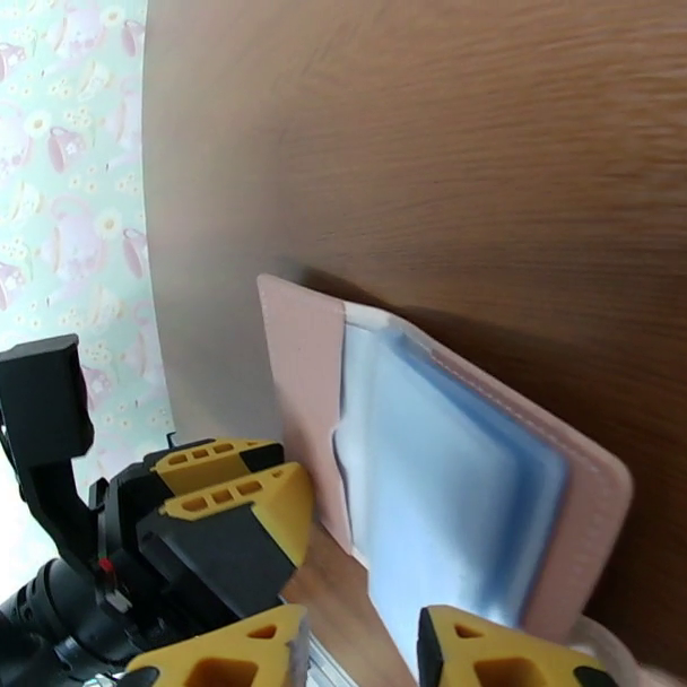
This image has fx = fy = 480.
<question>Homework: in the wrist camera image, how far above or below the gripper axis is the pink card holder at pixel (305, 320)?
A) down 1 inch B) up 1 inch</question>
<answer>B</answer>
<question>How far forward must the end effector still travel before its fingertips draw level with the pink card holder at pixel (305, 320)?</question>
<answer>4 inches</answer>
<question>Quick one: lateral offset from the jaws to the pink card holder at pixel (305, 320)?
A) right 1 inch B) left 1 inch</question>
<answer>B</answer>
